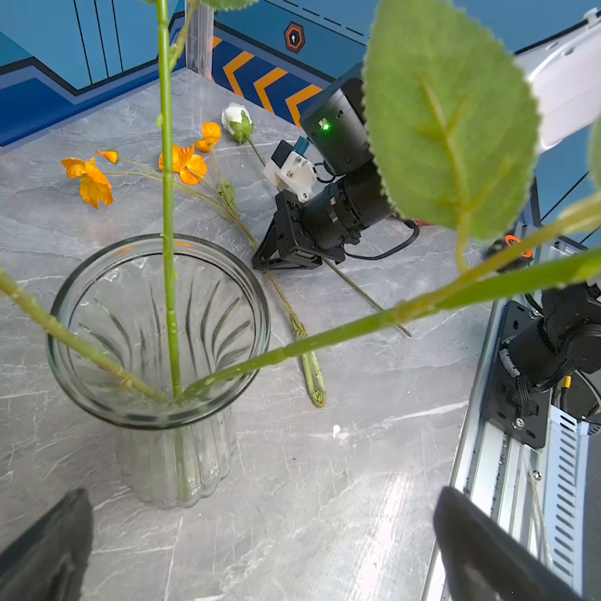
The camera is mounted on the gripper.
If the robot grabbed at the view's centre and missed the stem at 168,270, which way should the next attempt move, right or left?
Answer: left
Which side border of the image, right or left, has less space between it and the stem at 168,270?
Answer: left
